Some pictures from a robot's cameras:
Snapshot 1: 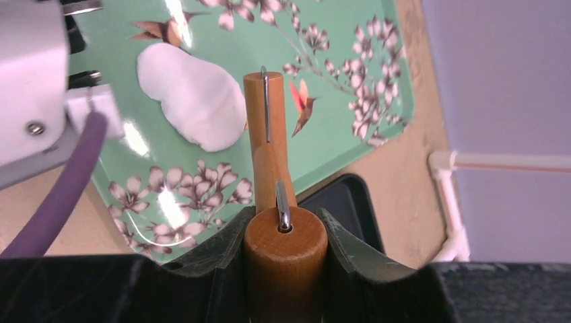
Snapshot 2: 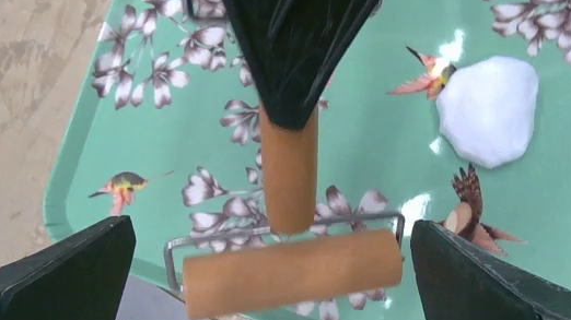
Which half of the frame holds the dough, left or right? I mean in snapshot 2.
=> Right
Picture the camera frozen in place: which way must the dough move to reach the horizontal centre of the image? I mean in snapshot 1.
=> Right
